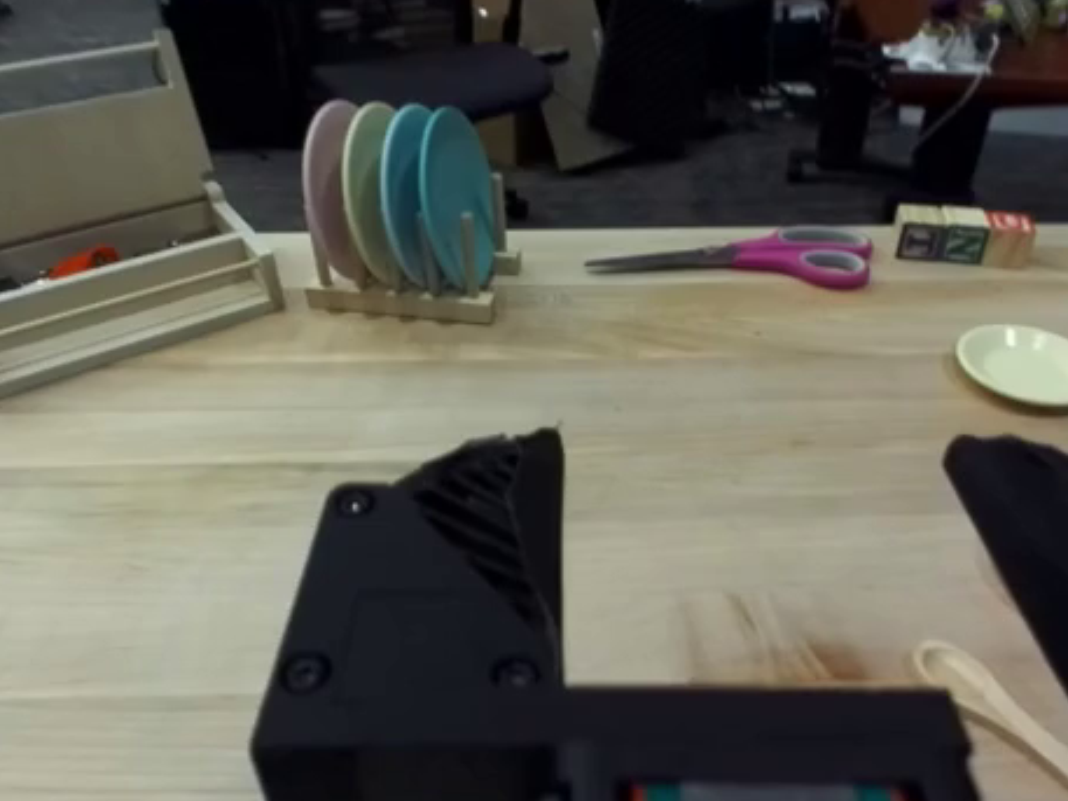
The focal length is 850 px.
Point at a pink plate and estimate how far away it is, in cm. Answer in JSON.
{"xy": [335, 251], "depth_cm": 52.8}
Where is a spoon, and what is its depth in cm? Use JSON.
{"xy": [942, 666], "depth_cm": 34.3}
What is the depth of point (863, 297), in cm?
57.6
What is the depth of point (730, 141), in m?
3.181
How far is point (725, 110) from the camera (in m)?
3.438
